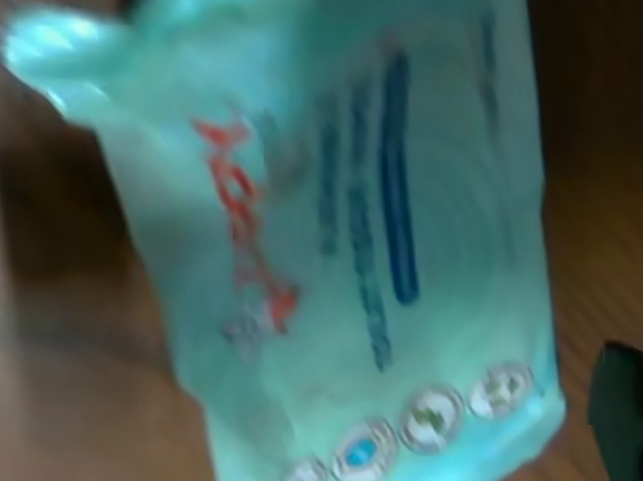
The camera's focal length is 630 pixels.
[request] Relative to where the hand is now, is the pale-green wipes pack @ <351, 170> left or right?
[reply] Right
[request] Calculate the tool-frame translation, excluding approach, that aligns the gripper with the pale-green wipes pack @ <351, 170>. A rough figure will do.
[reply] Right by 15 millimeters / up by 31 millimeters
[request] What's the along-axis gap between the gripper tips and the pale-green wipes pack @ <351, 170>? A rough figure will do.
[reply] About 23 millimeters
